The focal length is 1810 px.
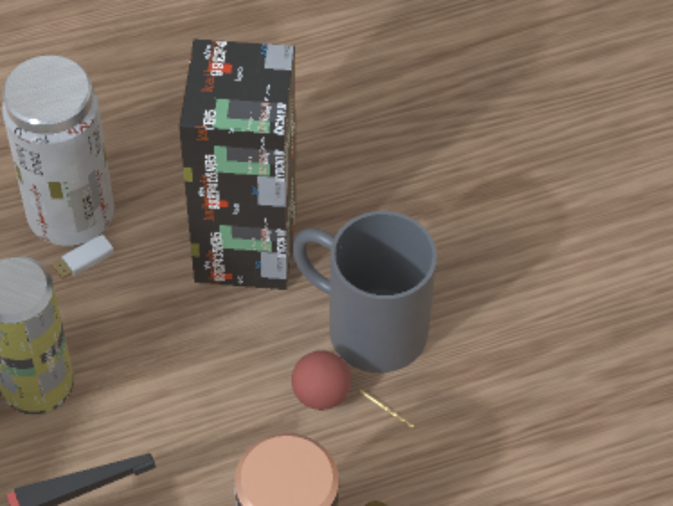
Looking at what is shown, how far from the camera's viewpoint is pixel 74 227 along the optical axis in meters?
1.353

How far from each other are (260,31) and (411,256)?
292mm

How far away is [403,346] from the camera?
1296 mm

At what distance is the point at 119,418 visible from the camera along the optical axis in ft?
4.252

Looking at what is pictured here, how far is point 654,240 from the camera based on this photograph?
138.8 centimetres

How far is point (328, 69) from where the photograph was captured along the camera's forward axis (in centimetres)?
147.7

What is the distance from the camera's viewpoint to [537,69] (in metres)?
1.480

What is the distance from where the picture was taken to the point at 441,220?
1.396 meters

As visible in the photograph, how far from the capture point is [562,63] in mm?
1483

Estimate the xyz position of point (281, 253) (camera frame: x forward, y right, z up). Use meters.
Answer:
(1.316, -0.040, 0.000)

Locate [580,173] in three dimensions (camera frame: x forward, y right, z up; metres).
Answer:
(1.422, 0.191, 0.062)

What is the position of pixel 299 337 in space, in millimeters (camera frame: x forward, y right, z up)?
(1336, -27, -62)

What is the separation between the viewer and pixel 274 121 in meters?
1.203
